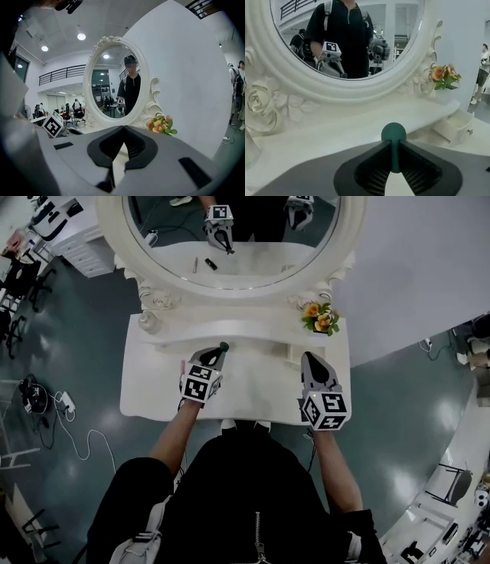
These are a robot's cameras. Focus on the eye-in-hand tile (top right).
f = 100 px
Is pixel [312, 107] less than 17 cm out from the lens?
No

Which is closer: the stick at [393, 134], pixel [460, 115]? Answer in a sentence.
Measured from the camera, the closer of the stick at [393, 134] and pixel [460, 115] is the stick at [393, 134].

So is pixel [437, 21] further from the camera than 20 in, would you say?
No

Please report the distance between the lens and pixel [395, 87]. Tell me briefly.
Along the camera's viewing axis, pixel [395, 87] is 28.8 cm out.

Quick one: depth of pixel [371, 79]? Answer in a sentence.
From the viewpoint of this photo, pixel [371, 79] is 27.7 cm away.

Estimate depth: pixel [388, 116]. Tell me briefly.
The camera sees pixel [388, 116] at a depth of 28.4 cm.

